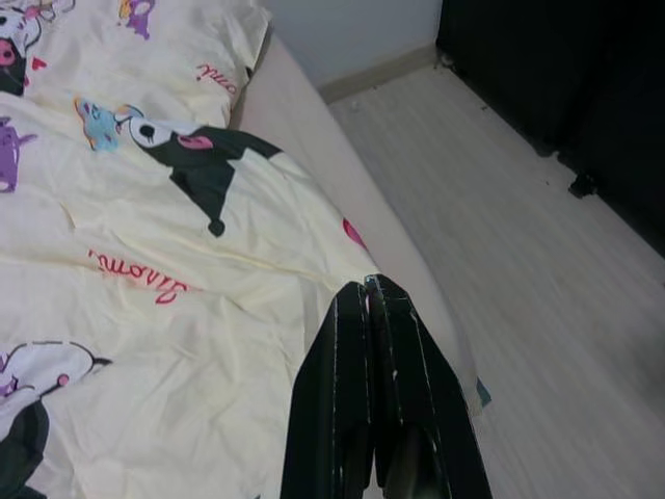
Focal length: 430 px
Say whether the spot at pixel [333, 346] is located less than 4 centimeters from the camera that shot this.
nope
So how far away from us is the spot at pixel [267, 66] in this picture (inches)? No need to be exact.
roughly 28 inches
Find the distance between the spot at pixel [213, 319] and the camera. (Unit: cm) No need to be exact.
roughly 41 centimeters
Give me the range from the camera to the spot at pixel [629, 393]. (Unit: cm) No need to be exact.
roughly 79 centimeters
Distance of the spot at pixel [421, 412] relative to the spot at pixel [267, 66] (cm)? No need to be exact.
roughly 75 centimeters
